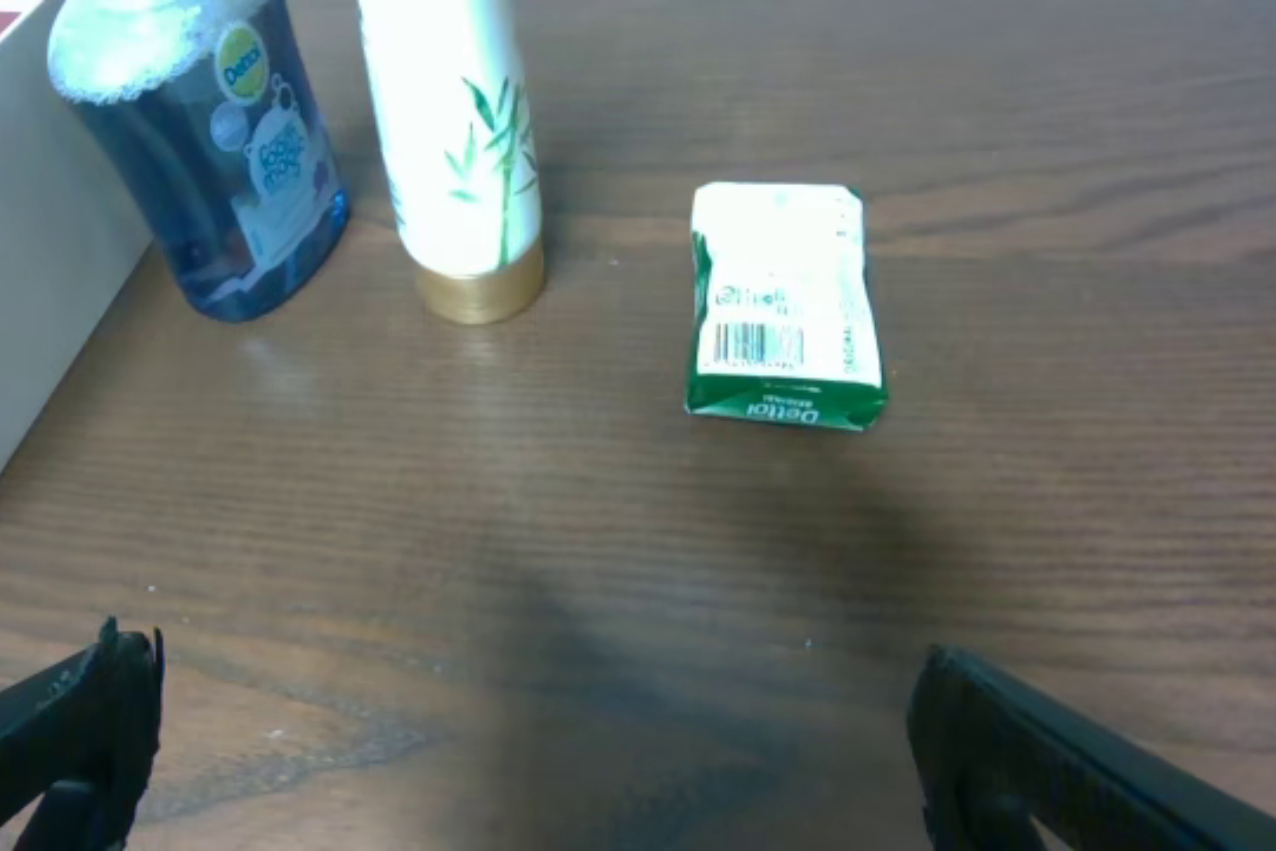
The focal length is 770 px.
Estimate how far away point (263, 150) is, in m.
0.249
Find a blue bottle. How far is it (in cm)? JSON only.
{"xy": [178, 74], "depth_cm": 21.5}
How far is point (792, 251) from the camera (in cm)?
24.7
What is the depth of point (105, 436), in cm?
25.6
